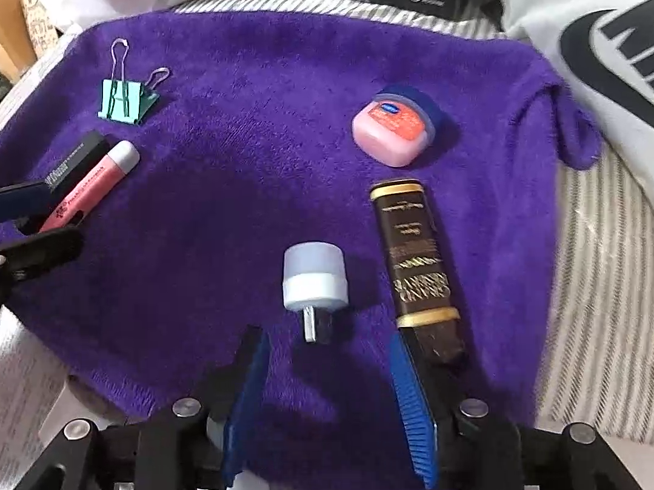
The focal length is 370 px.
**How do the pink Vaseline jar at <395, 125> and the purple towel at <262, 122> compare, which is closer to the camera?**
the pink Vaseline jar

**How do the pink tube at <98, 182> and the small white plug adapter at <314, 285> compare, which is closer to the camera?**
the small white plug adapter

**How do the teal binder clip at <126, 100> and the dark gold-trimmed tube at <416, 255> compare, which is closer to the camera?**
the dark gold-trimmed tube

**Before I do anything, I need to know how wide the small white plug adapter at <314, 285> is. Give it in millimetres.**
23 millimetres

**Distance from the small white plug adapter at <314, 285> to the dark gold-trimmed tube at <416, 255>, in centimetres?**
4 centimetres

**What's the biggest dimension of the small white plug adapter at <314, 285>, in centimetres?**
4 centimetres

